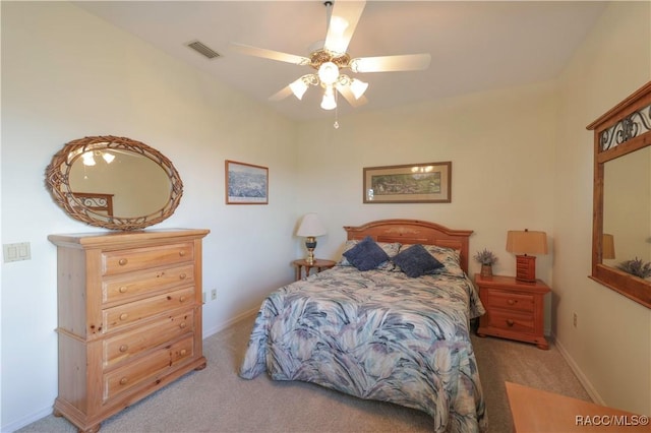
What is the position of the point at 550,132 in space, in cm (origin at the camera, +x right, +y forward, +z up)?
(249, 315, 93)

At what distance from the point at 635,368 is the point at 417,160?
2.80 m

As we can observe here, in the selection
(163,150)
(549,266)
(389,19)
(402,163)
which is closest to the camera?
(389,19)

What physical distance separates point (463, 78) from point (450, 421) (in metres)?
3.13

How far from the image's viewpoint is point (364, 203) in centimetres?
419

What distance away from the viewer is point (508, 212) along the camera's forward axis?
11.0ft

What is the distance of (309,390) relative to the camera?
2182mm

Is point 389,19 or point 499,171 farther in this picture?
point 499,171

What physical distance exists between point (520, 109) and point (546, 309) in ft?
7.46

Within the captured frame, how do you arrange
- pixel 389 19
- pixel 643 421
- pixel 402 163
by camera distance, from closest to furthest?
pixel 643 421 < pixel 389 19 < pixel 402 163

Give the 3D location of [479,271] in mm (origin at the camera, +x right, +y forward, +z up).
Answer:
(1877, 3477, -675)

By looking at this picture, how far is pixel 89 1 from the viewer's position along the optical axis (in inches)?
79.1

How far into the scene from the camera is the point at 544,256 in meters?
3.20

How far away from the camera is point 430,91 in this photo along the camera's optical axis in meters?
3.44

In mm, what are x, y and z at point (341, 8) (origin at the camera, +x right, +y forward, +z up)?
(79, 1424, 1037)

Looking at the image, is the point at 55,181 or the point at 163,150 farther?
the point at 163,150

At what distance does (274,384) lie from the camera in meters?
2.26

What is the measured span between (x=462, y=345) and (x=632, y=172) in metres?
1.42

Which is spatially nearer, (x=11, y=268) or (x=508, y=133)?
(x=11, y=268)

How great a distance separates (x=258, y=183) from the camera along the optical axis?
3844 millimetres

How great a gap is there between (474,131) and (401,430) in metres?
3.24

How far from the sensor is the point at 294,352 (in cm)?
221

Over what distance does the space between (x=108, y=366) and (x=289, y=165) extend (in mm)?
3304
